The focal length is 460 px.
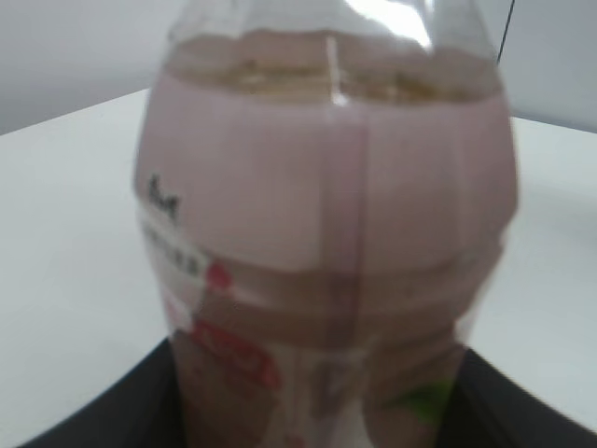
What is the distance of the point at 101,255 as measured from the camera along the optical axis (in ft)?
0.931

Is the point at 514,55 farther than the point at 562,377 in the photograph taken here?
Yes

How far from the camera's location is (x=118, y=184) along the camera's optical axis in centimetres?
35.2

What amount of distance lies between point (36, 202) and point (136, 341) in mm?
160

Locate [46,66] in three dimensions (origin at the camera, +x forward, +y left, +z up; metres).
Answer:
(0.465, 0.257, 0.145)

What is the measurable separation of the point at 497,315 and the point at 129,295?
20.5 centimetres

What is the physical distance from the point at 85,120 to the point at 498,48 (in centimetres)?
41.3

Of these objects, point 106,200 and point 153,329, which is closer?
point 153,329

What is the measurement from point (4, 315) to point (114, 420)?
8.55 inches

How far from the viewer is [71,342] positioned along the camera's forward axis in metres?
0.230

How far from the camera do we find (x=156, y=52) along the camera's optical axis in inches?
20.89

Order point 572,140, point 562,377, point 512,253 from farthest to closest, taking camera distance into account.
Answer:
1. point 572,140
2. point 512,253
3. point 562,377

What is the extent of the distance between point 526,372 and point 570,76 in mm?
325

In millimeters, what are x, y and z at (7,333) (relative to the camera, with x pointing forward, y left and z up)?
(233, 148, -62)

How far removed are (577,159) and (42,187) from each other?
1.419 ft

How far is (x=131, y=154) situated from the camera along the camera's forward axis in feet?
1.288

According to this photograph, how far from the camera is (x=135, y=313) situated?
24.7cm

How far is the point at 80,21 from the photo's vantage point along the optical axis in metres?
0.464

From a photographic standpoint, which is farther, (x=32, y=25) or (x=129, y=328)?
(x=32, y=25)

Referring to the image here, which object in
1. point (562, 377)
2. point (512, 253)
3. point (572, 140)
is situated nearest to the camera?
point (562, 377)

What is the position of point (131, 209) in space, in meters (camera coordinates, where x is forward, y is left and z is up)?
(0.325, 0.120, 0.001)

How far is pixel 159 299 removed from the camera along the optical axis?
0.841ft

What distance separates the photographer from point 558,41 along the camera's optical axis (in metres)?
0.426
